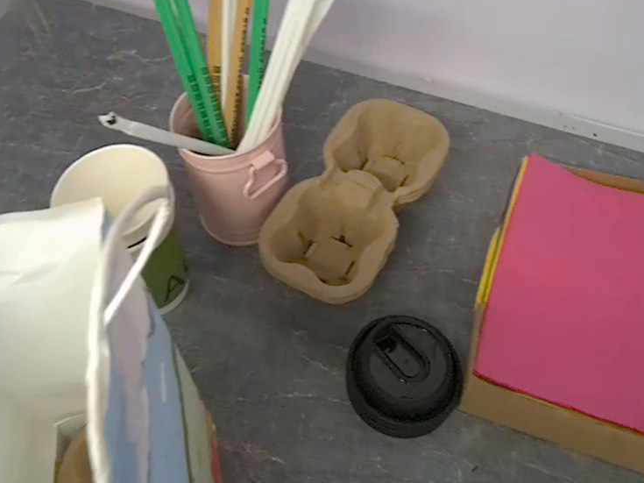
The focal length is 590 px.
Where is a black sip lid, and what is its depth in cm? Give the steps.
Location: (400, 365)
Edges: (404, 316), (404, 436)
Apparent size = 436 − 316 = 120 px
Actual size ≈ 8.7 cm
Distance = focal length × actual size / apparent size = 590 × 8.7 / 120 = 42.8 cm
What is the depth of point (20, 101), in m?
0.702
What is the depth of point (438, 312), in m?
0.509
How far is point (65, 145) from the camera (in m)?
0.655
